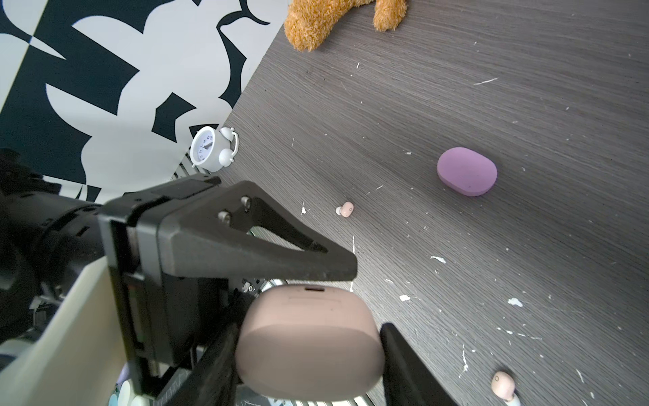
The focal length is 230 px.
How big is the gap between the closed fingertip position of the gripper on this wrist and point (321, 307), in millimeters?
17

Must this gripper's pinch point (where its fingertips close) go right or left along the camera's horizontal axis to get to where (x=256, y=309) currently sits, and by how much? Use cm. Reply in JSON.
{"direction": "left", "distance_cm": 2.0}

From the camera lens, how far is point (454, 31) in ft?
1.030

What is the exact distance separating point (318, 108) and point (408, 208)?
232 mm

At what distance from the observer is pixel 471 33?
0.303 meters

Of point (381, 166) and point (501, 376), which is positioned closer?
point (501, 376)

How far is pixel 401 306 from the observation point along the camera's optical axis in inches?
11.07

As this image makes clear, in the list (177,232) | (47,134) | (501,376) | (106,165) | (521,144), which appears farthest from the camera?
(106,165)

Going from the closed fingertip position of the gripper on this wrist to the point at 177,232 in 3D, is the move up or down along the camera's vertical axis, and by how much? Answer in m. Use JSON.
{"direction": "up", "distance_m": 0.041}

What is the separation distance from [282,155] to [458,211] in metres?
0.299

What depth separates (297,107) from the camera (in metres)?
0.437

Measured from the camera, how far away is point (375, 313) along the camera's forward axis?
29.5cm

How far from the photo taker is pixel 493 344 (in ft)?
0.762

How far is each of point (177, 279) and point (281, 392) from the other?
0.060 metres

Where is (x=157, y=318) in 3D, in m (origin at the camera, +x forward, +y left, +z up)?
(0.095, 0.064, -0.044)

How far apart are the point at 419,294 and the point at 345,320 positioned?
0.233 meters

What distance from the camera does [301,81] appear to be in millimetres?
445

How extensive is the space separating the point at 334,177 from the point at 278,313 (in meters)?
0.297

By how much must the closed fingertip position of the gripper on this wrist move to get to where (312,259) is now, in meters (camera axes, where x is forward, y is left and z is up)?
(0.004, -0.002, 0.028)

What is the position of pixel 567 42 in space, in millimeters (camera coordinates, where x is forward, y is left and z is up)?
(250, -283, 168)

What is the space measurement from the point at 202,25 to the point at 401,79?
42.9 cm

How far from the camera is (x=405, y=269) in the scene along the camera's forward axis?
28.7 centimetres

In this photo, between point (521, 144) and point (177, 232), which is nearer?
point (177, 232)

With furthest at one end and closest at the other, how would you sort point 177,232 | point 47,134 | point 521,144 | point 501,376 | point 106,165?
point 106,165 > point 47,134 > point 521,144 > point 501,376 > point 177,232

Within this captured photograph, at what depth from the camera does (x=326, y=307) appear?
0.086 metres

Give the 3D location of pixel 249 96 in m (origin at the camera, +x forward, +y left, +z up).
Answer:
(0.520, 0.141, 0.232)

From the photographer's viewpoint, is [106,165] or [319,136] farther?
[106,165]
